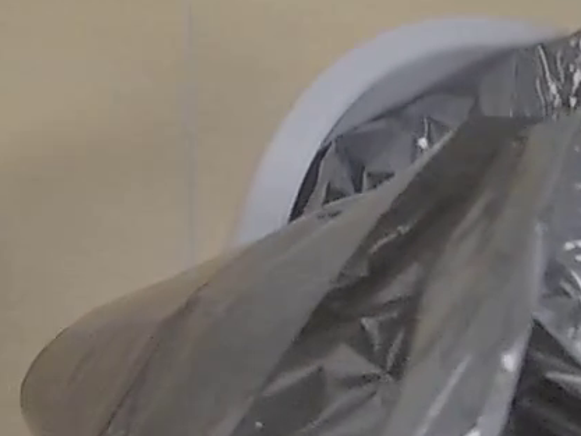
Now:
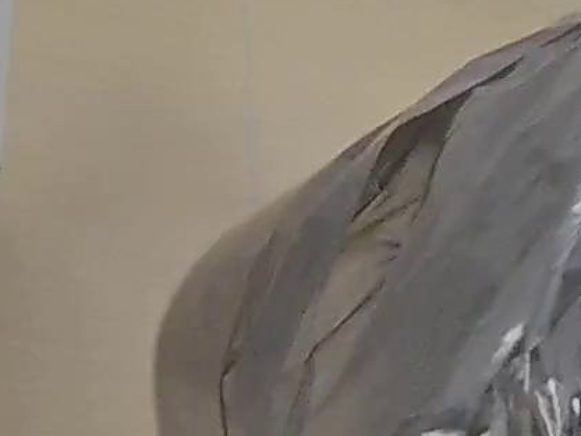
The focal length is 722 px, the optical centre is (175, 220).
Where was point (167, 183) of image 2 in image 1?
[101, 148]
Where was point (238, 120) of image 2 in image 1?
[176, 87]
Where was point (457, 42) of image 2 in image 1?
[405, 14]
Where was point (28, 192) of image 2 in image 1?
out of view
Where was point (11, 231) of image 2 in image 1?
out of view
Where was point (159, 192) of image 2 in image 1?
[92, 158]
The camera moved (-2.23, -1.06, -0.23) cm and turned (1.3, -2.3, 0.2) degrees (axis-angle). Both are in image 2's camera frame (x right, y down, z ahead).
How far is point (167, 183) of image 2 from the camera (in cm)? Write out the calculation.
Match in image 1: (101, 148)
Lens distortion: small
With the camera's turn undone = (101, 148) rotated by (-1.3, 2.3, -0.2) degrees = (130, 165)
Parallax in x = 130 − 167 = -37 px
Pixels from centre = 130 − 175 = -45 px
Depth = (focal length × move right − pixels from centre × move ahead) ÷ parallax = (722 × (-2.23) − (-45) × (-0.23)) ÷ (-37) = (-1610.06 − 10.35) ÷ (-37) = -1620.41 ÷ (-37) = 43.8 cm
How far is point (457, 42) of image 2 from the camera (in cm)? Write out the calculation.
Match in image 1: (405, 14)
Lens distortion: too large to triangulate
Depth ≈ 56.5 cm
